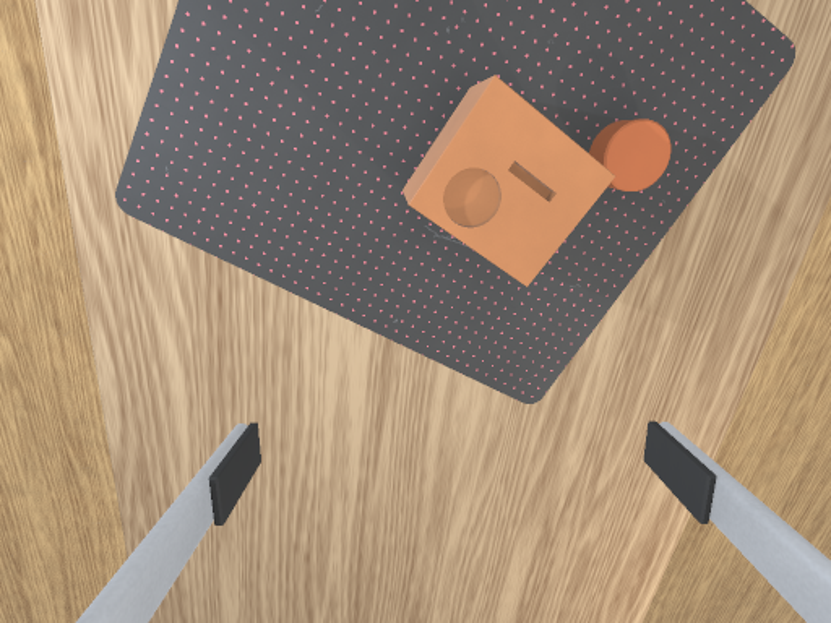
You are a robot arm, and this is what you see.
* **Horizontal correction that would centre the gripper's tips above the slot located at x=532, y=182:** 8.8 cm
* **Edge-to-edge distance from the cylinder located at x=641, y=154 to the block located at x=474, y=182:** 1.5 cm
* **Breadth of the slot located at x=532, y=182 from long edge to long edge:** 0.6 cm
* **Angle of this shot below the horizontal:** 68°
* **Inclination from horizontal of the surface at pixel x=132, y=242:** 0°
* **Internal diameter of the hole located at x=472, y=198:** 3.5 cm
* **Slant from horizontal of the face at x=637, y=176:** 0°
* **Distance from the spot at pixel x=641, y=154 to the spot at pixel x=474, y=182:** 13.1 cm
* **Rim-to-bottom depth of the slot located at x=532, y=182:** 0.9 cm
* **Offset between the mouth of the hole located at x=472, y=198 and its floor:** 0.6 cm
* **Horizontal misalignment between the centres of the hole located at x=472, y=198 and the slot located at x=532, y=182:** 3.7 cm
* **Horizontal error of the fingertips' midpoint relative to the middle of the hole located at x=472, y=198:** 5.5 cm
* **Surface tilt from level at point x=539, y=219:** 0°
